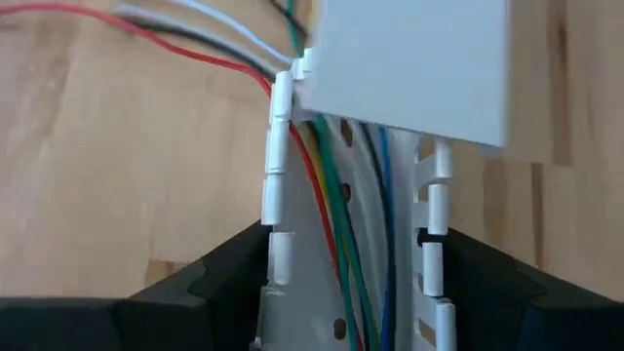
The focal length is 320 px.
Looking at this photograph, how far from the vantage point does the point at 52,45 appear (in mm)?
126

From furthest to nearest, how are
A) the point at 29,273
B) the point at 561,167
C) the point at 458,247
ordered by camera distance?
the point at 561,167, the point at 29,273, the point at 458,247

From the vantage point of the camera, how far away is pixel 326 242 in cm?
11.5

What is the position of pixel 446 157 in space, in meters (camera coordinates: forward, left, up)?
(0.086, -0.036, 0.006)

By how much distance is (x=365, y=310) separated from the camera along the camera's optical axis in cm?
10.8

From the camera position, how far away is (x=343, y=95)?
8.2cm

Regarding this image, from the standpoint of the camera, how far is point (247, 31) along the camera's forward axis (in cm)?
13.4

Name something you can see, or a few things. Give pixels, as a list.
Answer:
- cables [335,195]

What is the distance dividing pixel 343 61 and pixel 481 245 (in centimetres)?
6.1

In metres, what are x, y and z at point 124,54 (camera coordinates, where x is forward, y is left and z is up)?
(0.128, 0.078, 0.051)

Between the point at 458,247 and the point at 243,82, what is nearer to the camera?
the point at 458,247

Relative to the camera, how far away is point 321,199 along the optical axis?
114mm

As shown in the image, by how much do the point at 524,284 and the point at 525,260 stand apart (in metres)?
0.081

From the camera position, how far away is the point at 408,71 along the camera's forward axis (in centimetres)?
8.2

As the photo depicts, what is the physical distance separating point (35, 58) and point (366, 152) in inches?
5.35

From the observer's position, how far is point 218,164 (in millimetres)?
124

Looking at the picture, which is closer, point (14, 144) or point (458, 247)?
point (458, 247)

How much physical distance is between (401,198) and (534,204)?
6.3cm
